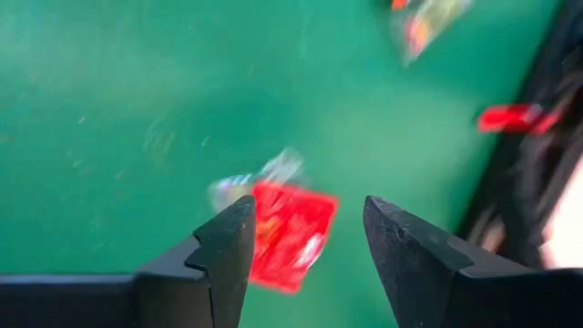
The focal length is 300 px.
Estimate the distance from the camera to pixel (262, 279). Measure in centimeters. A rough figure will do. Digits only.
25
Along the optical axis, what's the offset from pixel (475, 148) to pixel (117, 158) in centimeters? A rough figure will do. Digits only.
-3
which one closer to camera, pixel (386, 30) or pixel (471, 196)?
pixel (386, 30)
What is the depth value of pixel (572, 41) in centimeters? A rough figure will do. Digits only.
23
